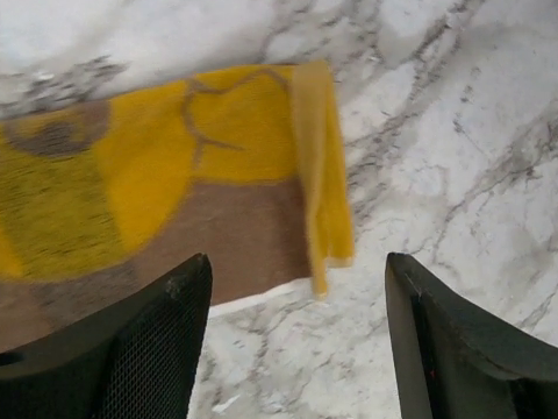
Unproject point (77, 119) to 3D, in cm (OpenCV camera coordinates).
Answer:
(-8.8, -4.0, 22.8)

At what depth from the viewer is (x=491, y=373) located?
0.203 ft

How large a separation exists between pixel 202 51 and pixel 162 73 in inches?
0.93

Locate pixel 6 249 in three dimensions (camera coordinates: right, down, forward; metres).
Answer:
(-0.127, 0.019, 0.246)

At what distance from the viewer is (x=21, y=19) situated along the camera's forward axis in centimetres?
23.7

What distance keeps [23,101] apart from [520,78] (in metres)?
0.289

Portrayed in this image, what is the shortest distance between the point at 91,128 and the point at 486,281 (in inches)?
10.97

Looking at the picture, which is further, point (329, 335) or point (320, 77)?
point (329, 335)

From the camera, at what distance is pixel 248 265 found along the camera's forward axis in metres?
0.289

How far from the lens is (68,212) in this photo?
0.825 feet

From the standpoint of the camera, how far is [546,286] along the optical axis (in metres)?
0.374

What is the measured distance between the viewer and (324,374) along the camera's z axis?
337 millimetres

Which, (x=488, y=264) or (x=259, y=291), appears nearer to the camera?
(x=259, y=291)

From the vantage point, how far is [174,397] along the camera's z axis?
0.112 metres

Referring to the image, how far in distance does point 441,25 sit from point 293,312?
0.647 feet

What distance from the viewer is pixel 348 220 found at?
0.302 meters

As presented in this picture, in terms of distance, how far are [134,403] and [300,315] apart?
0.237m

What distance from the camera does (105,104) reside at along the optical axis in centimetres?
23.2

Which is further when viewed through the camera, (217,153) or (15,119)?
(217,153)

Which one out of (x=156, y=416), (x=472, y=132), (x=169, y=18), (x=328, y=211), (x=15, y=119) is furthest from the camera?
(x=472, y=132)

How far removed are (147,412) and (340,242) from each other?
0.220 meters

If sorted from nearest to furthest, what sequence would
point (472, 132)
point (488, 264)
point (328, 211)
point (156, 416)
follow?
1. point (156, 416)
2. point (328, 211)
3. point (472, 132)
4. point (488, 264)

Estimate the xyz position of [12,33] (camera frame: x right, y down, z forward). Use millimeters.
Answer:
(-121, -80, 238)
